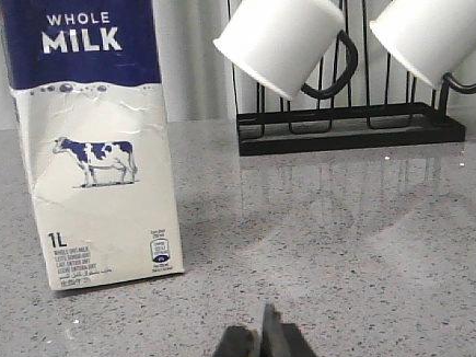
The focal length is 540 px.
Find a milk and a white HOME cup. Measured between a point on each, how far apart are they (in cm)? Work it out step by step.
Milk: at (85, 84), depth ≈ 26.4 cm
White HOME cup: at (277, 41), depth ≈ 46.0 cm
Gap across the image ≈ 13.7 cm
Depth gap = 46.0 - 26.4 = 19.6 cm
Total distance = √(gap across the image² + depth gap²) = √(13.7² + 19.6²) = 23.9 cm
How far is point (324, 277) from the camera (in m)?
0.311
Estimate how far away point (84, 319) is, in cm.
28.4
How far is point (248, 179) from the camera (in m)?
0.478
